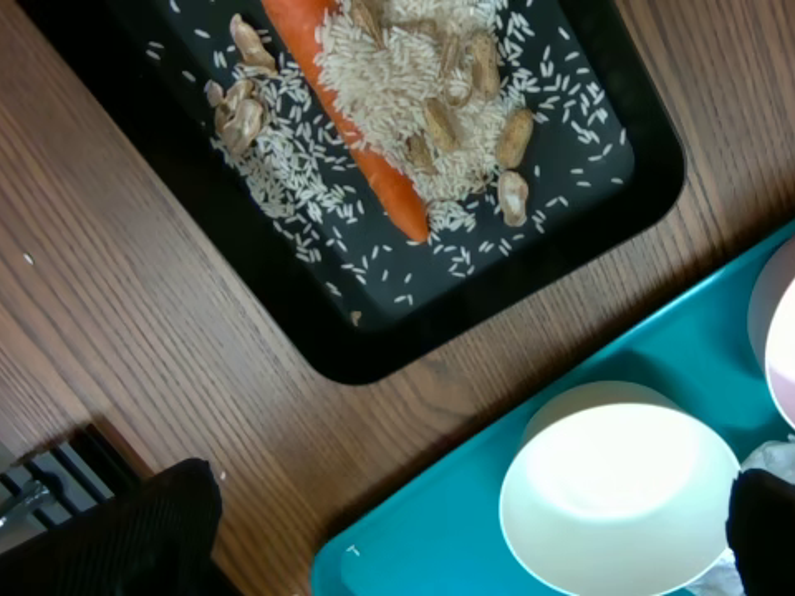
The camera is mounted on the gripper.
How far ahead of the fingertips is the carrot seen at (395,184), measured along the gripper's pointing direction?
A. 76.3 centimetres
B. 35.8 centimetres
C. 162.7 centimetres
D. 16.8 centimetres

D.

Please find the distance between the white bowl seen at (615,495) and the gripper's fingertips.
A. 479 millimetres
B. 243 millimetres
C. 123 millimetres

B.

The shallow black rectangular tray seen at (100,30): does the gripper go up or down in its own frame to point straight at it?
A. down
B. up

B.

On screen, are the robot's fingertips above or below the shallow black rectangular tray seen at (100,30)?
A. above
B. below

B.

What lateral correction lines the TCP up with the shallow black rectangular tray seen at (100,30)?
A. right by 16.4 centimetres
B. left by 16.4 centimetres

B.

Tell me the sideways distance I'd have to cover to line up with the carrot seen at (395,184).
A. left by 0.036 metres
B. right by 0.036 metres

A.

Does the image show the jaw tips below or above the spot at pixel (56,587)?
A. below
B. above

B.

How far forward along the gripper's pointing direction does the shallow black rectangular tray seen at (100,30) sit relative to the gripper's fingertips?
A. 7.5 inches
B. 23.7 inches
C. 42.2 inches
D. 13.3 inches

A.

